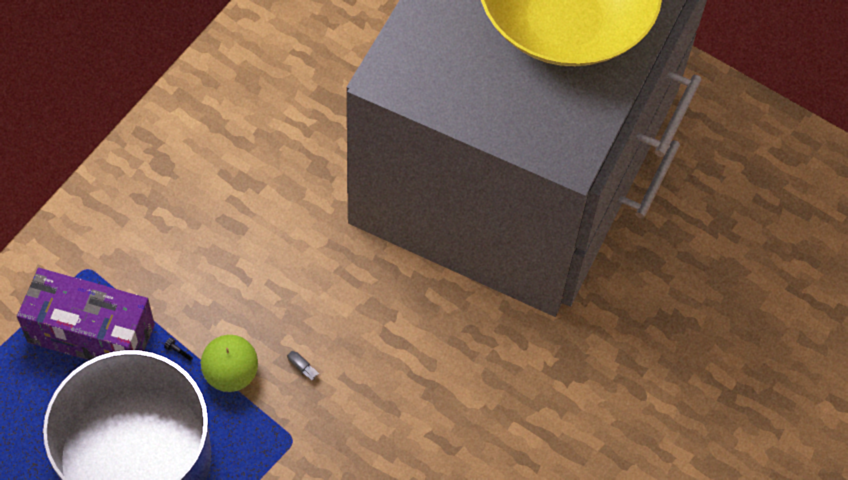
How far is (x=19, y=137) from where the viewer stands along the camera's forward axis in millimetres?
3087

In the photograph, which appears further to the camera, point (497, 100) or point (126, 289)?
point (126, 289)

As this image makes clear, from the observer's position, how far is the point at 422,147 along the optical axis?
1774 millimetres

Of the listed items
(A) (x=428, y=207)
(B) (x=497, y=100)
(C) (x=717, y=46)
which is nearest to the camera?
(B) (x=497, y=100)

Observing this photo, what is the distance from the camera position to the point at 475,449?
1.88m

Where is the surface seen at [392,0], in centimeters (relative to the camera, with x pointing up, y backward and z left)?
(30.5, -215.7, 4.0)

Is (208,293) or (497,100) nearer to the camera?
(497,100)

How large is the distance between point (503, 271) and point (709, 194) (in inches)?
11.59

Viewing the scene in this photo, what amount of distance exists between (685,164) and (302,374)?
53.7 centimetres

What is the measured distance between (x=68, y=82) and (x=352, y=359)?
1416 millimetres

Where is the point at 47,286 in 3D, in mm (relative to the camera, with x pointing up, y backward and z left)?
(-51, -1874, 416)

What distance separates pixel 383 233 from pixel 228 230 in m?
0.18

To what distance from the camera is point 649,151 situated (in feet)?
6.78

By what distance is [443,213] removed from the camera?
187.4 cm

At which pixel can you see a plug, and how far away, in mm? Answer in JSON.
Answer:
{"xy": [302, 366], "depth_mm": 1903}

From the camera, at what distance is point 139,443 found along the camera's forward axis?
1.86 meters

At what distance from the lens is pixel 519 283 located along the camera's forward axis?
1.93m

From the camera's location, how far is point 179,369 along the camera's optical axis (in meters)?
1.81
